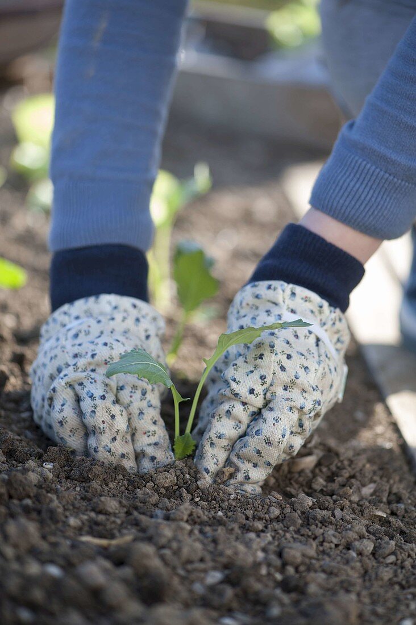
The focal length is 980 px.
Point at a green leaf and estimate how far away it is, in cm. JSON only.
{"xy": [228, 344], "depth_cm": 73.9}
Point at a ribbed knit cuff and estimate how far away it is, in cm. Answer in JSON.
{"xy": [311, 266], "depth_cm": 79.9}
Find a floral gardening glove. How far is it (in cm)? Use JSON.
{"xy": [271, 384], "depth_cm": 74.9}
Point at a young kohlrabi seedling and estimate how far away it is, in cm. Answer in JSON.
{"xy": [162, 375], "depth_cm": 72.4}
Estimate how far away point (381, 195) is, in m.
0.79
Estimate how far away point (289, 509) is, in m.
0.73
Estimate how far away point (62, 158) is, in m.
0.91
